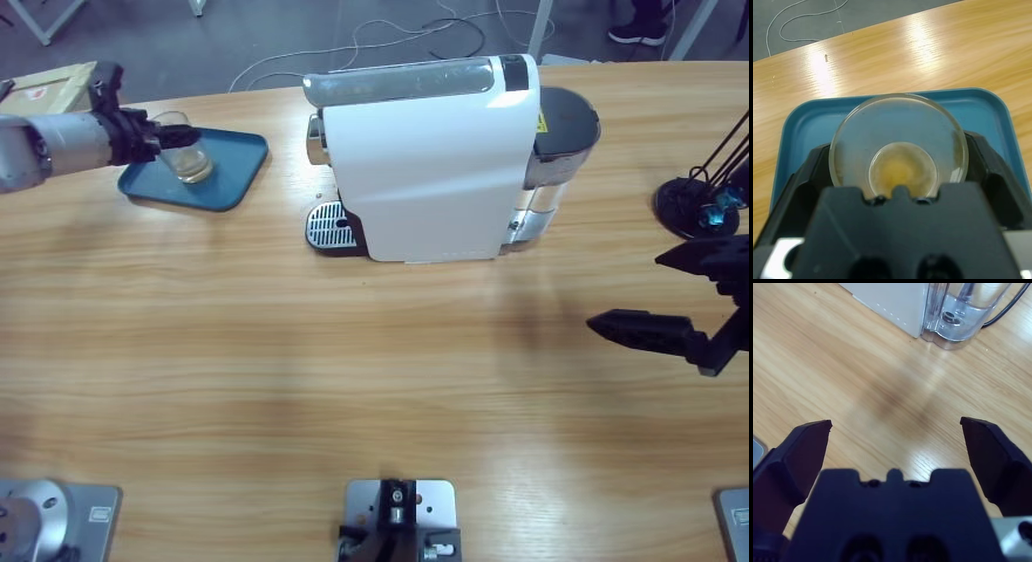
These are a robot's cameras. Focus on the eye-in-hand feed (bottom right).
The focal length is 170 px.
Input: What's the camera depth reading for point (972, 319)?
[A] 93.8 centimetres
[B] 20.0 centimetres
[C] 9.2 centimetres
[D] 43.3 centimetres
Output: [B] 20.0 centimetres
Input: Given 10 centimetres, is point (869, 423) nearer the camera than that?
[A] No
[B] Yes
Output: [A] No
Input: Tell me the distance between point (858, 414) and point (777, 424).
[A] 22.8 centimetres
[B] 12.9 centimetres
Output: [B] 12.9 centimetres
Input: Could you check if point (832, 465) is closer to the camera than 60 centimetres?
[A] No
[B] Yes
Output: [B] Yes
